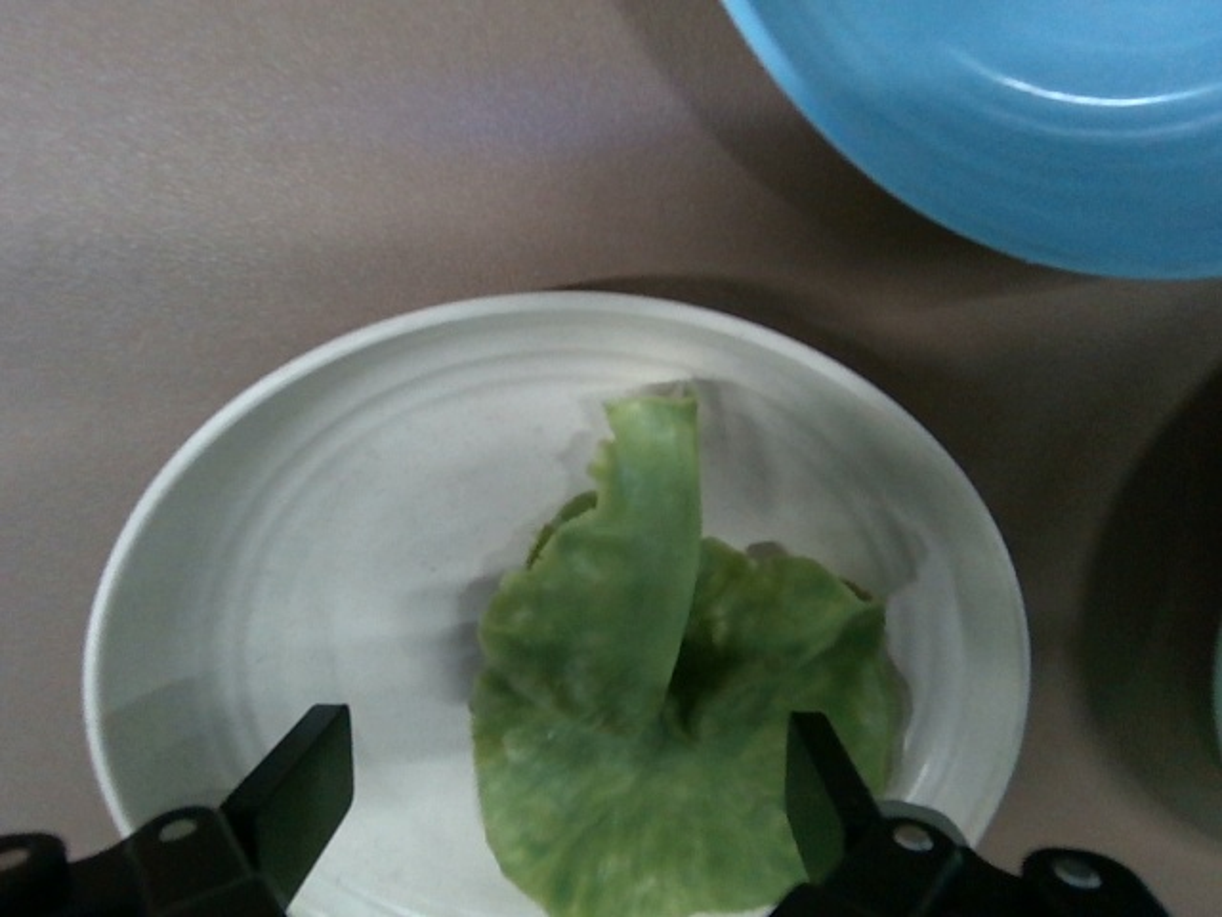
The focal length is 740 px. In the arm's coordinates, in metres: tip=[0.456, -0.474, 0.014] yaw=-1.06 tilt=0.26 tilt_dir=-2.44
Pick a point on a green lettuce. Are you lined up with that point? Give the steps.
Green lettuce: pixel (652, 650)
Going straight down, the gripper lands at: (570, 746)
Error right in the image ~ 0.017 m
Error up in the image ~ 0.029 m
Image right, in the arm's axes = (cos(yaw), sin(yaw)) = (cos(-1.06), sin(-1.06)) = (0.489, -0.872)
Image up, in the arm's axes = (-sin(yaw), cos(yaw)) = (0.872, 0.489)
Move = error right * image right + error up * image up = 0.017 * (0.489, -0.872) + 0.029 * (0.872, 0.489) = (0.034, -0.001) m
New position = tip + move = (0.456, -0.474) + (0.034, -0.001) = (0.490, -0.475) m
Distance to move = sqrt(0.034**2 + (-0.001)**2) = 0.034 m
Lined up (within 0.02 m)? 0.034 >= 0.02, so no
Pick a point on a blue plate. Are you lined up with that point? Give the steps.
Blue plate: pixel (1051, 128)
Going straight down, the gripper lands at: (570, 746)
Error right in the image ~ 0.090 m
Error up in the image ~ 0.125 m
Image right, in the arm's axes = (cos(yaw), sin(yaw)) = (cos(-1.06), sin(-1.06)) = (0.489, -0.872)
Image up, in the arm's axes = (-sin(yaw), cos(yaw)) = (0.872, 0.489)
Move = error right * image right + error up * image up = 0.090 * (0.489, -0.872) + 0.125 * (0.872, 0.489) = (0.153, -0.017) m
New position = tip + move = (0.456, -0.474) + (0.153, -0.017) = (0.609, -0.491) m
Distance to move = sqrt(0.153**2 + (-0.017)**2) = 0.154 m
Lined up (within 0.02 m)? 0.154 >= 0.02, so no
